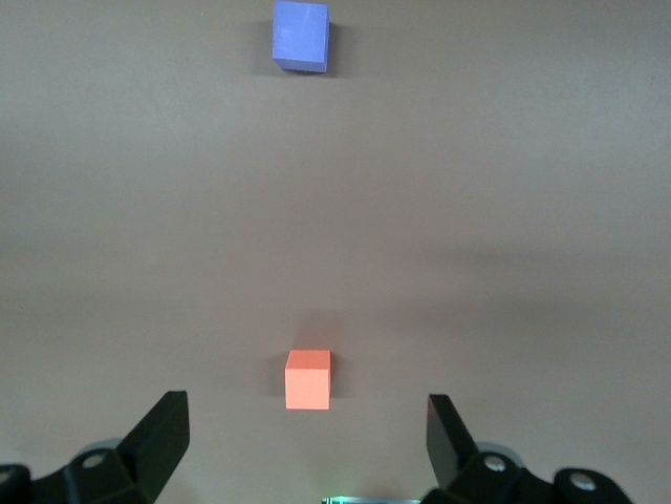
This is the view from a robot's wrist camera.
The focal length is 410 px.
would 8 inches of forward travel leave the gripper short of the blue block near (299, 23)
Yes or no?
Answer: yes
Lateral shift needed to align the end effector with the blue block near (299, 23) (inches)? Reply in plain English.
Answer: With respect to the gripper tips, the lateral displacement of the blue block near (299, 23) is 1.2 inches left.
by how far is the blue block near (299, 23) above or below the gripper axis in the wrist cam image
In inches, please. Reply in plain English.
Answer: In the gripper's frame, the blue block near (299, 23)'s up/down displacement from the approach line is 11.1 inches up.
